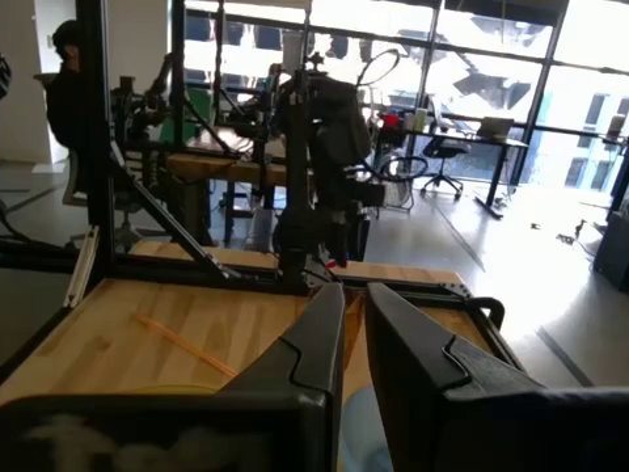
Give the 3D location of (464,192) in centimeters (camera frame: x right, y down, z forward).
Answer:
(163.5, -48.0, 460.9)

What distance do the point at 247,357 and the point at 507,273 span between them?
275.9 cm

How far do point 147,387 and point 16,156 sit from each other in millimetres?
3970

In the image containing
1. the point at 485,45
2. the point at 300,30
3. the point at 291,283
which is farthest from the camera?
the point at 485,45

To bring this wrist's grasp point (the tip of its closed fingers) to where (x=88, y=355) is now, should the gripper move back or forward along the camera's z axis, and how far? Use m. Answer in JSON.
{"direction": "forward", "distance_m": 0.501}

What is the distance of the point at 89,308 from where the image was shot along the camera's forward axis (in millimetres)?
715

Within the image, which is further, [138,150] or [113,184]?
[138,150]

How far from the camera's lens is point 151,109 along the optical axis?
5.915ft

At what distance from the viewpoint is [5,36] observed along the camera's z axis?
10.917ft

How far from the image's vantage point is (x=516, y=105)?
14.118 ft

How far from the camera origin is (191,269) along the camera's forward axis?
84.7cm

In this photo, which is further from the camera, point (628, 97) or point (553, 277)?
point (628, 97)

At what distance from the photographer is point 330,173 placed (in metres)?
0.637

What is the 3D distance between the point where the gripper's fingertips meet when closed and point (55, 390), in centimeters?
58.1

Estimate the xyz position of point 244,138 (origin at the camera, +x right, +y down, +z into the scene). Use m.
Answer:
(-0.325, -0.454, 1.989)

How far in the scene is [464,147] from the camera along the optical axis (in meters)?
4.252

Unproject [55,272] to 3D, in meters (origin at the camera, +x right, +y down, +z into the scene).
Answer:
(-0.489, 0.068, 0.812)

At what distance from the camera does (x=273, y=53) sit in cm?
369.7

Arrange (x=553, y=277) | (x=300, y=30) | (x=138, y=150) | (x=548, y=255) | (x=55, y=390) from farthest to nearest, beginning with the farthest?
(x=300, y=30), (x=548, y=255), (x=553, y=277), (x=138, y=150), (x=55, y=390)

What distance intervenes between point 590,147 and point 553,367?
3.315m

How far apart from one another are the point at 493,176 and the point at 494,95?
2.687ft

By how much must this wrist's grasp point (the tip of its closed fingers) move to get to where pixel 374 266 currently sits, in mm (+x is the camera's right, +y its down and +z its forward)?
(125, 52, 874)

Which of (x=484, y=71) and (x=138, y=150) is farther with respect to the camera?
(x=484, y=71)

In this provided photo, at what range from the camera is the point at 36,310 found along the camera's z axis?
6.248ft

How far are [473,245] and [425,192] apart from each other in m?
1.385

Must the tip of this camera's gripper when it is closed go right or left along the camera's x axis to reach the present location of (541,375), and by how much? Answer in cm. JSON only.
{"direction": "right", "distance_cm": 105.7}

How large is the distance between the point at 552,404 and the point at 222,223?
2.444 meters
